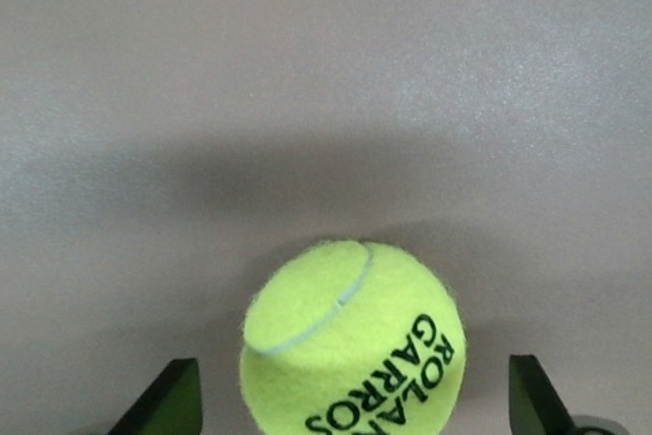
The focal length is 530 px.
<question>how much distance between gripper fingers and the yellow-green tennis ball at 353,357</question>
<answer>1.3 inches</answer>
